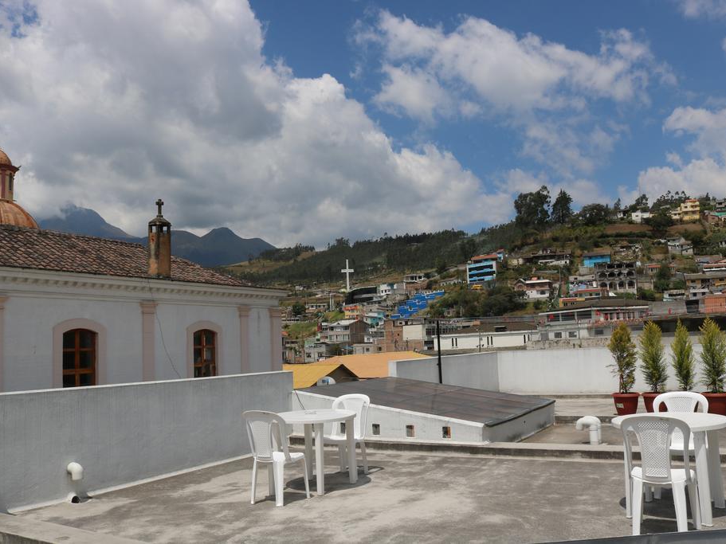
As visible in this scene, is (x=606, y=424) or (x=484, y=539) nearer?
(x=484, y=539)

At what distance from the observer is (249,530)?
6095mm

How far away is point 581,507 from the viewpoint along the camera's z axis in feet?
20.7

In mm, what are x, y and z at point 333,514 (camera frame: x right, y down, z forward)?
(-312, 2559, 6530)

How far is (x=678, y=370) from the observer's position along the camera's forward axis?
44.5 ft

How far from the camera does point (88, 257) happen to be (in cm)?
1594

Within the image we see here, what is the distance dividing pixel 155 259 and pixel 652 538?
16.7 m

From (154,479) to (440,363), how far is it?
1010 centimetres

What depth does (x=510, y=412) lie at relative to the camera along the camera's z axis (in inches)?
485

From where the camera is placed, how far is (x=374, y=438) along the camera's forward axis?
1090 centimetres

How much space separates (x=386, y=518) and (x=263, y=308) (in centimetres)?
1433

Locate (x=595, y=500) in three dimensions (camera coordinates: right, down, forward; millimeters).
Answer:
(2482, 2441, 6573)

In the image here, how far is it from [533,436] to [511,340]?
33325 millimetres

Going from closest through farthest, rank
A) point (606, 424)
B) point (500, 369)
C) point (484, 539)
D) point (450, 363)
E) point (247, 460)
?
point (484, 539), point (247, 460), point (606, 424), point (450, 363), point (500, 369)

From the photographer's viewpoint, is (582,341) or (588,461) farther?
(582,341)

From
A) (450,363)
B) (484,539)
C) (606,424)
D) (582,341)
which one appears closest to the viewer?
(484,539)

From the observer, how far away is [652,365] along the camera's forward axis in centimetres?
1403

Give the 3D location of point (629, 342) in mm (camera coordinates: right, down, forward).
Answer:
(6494, 1714, 15032)

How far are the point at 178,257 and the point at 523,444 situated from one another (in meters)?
15.0

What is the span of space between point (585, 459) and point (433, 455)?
2250mm

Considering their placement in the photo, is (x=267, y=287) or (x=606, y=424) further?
(x=267, y=287)

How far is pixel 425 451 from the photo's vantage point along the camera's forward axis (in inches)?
389

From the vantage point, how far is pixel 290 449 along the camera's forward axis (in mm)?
11089
